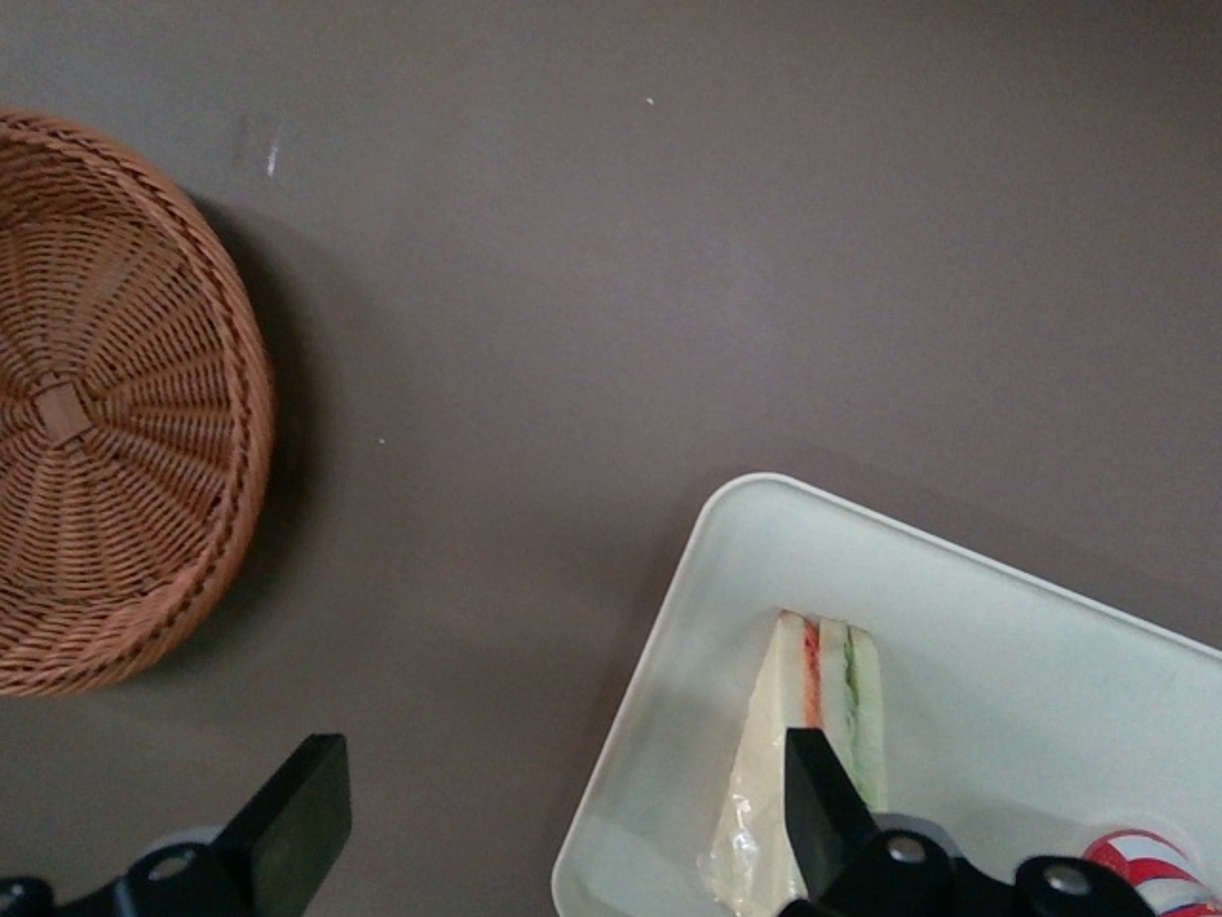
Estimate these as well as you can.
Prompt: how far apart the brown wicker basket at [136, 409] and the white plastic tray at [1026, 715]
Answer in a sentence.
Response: As the crow flies, the brown wicker basket at [136, 409] to the white plastic tray at [1026, 715] is 0.486 m.

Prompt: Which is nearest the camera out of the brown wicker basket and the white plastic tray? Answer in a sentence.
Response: The nearer to the camera, of the brown wicker basket and the white plastic tray, is the white plastic tray.

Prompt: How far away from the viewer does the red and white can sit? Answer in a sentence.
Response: The camera is separated from the red and white can by 0.316 m.

